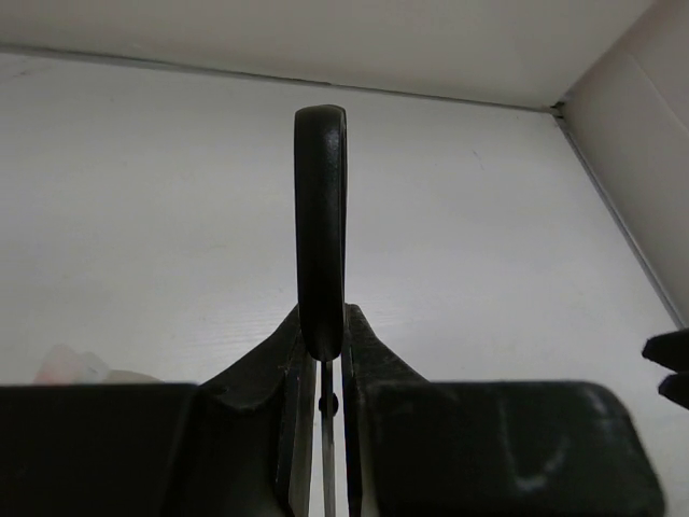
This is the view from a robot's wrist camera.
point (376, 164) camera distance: 61.0 centimetres
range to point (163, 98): 52.9 centimetres
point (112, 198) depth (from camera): 44.6 centimetres
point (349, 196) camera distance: 56.3 centimetres
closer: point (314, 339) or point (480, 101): Point (314, 339)
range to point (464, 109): 75.6 centimetres
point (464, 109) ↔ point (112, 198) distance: 59.4 centimetres
